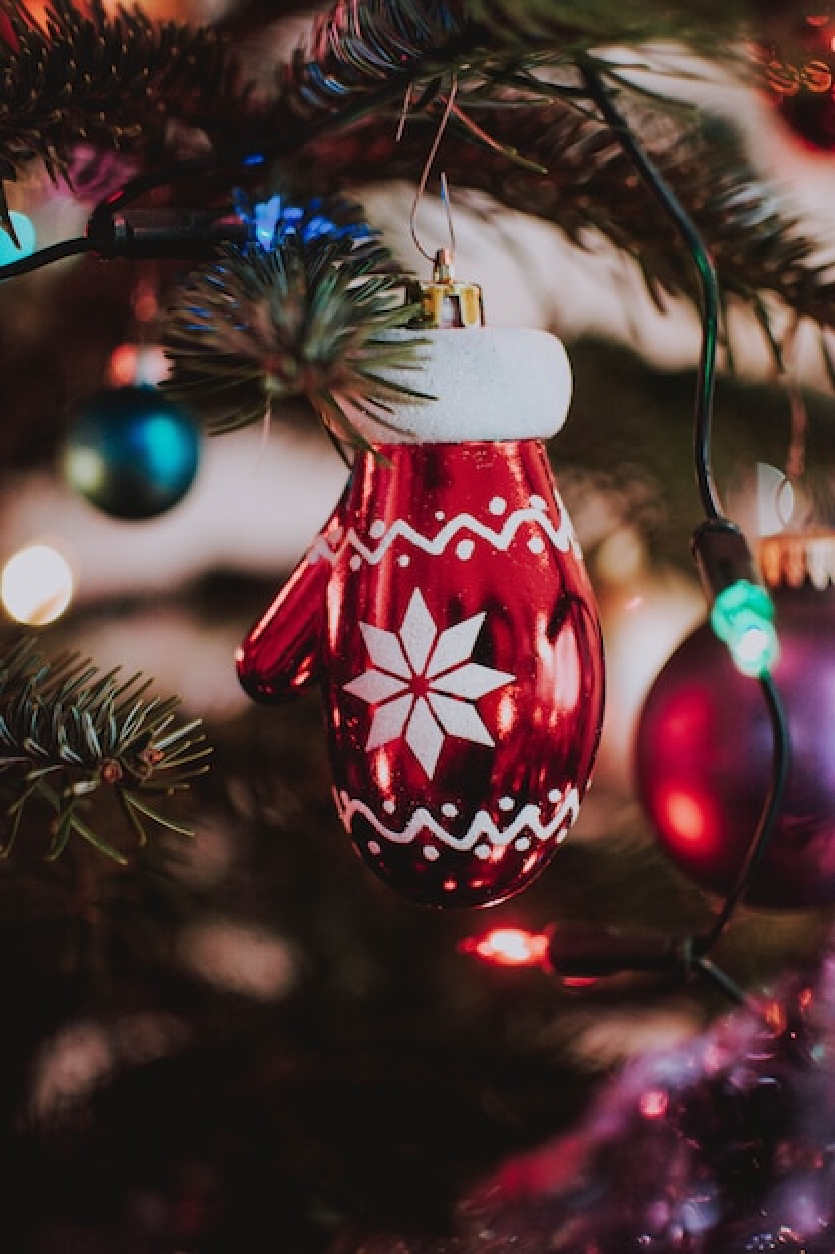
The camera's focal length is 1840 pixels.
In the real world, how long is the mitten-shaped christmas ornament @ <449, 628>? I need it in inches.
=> 3.8
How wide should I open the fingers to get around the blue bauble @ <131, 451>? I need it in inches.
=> 1.1
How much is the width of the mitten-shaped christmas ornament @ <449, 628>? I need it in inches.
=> 2.0
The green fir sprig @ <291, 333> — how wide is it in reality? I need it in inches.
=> 1.3
